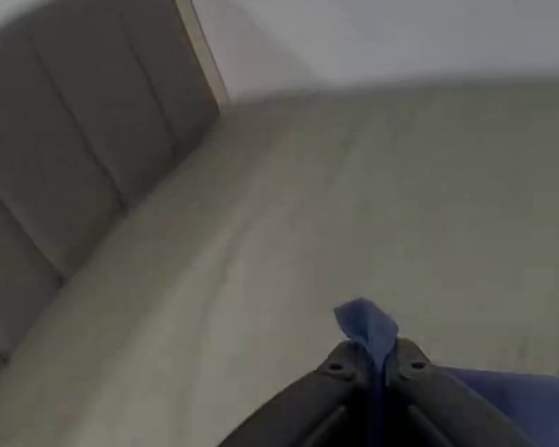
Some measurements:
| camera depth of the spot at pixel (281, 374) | 32.4 centimetres. |
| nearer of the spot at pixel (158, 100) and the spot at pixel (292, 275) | The spot at pixel (292, 275). |
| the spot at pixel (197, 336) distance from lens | 38.8 centimetres. |
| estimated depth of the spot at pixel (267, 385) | 32.1 centimetres. |
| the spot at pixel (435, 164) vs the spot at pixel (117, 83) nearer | The spot at pixel (435, 164). |
